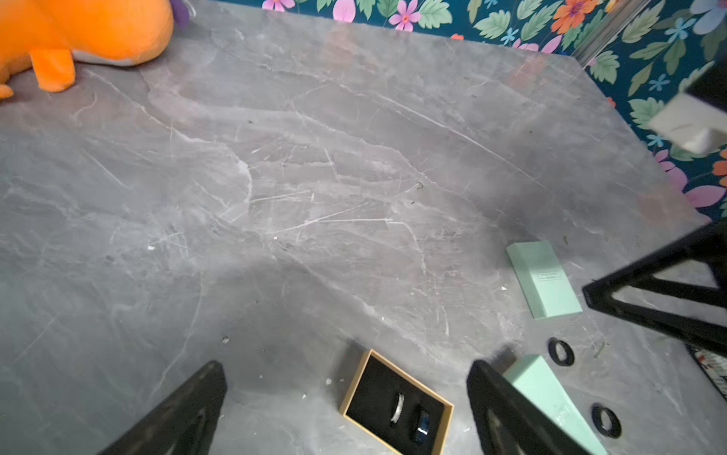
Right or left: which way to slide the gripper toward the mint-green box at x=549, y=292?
right
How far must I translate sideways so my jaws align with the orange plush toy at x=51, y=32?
left by 29.4 cm
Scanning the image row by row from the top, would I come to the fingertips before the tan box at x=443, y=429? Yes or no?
yes
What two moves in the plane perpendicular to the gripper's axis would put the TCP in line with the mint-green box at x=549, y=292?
right by 21.5 cm; down by 9.6 cm
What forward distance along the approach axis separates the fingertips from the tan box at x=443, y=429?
4.9 cm
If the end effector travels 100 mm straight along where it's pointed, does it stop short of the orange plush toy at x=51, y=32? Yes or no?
yes
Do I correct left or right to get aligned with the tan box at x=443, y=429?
right
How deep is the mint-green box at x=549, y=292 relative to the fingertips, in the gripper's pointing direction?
15.6 cm
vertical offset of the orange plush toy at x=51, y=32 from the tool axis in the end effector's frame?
up by 13.6 cm
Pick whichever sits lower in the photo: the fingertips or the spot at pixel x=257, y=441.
the spot at pixel x=257, y=441
